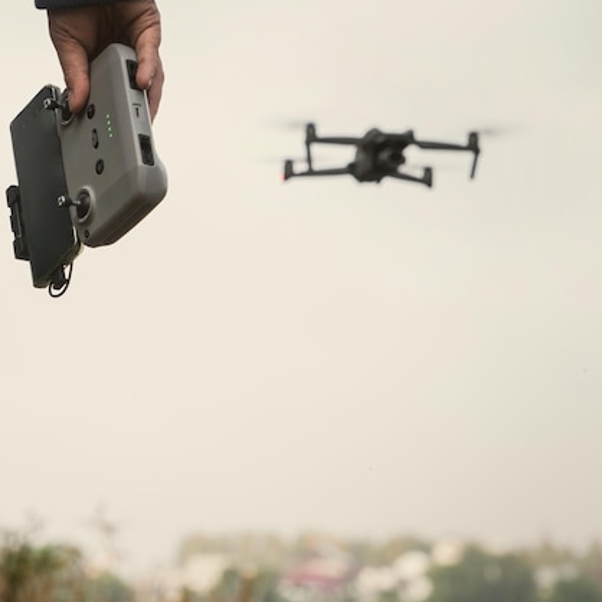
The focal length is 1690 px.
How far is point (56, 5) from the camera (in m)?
1.294
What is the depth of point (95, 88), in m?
1.289
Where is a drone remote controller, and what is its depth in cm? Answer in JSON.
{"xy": [82, 169], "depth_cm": 129.7}
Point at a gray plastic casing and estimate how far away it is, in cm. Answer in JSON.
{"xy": [111, 153], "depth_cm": 124.6}
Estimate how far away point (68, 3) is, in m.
1.292
